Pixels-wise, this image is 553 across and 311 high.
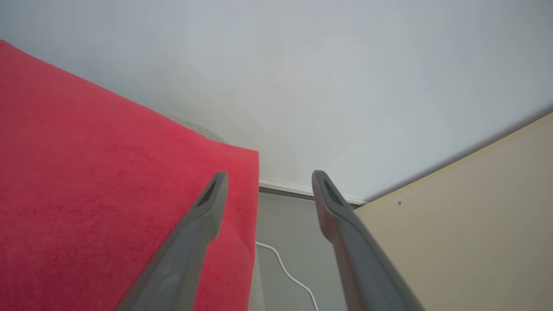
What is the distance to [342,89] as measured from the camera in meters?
0.40

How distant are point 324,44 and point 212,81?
0.613 feet

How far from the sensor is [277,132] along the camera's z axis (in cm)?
45.5

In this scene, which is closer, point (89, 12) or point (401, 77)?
point (89, 12)

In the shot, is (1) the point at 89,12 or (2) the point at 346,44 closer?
(1) the point at 89,12

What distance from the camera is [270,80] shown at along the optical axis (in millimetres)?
359

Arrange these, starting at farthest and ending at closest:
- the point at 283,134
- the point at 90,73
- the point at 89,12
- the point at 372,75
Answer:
1. the point at 283,134
2. the point at 372,75
3. the point at 90,73
4. the point at 89,12

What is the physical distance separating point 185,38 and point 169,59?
0.134 feet

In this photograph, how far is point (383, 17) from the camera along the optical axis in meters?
0.31

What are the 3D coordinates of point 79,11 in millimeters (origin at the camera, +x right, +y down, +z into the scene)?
(-242, -197, 245)

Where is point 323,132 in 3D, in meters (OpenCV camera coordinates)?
(0.106, -0.090, 0.480)

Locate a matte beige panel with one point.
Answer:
[466,224]

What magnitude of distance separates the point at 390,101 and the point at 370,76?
0.09 metres

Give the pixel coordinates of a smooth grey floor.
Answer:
[293,224]

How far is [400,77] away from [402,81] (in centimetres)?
1.5

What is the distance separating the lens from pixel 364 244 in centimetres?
7.0

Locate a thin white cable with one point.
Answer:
(284, 268)

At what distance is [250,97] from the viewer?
37.9cm

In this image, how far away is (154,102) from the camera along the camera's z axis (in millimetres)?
358

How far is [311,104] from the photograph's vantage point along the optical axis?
16.20 inches
